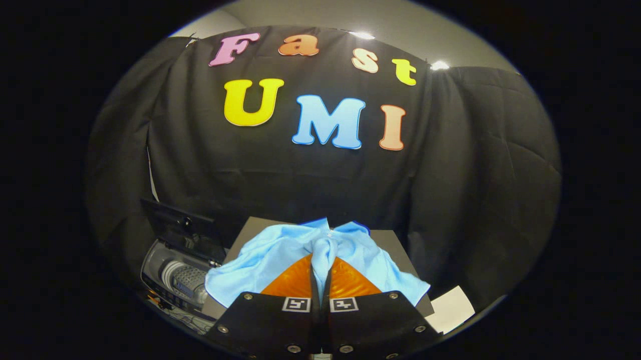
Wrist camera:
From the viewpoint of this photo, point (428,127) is 830 mm away.
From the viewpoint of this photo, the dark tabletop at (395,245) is 344 mm away.
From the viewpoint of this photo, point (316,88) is 692 mm away.
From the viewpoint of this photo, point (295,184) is 860 mm away.
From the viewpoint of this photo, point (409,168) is 924 mm away.
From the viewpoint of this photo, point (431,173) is 812 mm away.
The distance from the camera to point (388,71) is 690 mm.
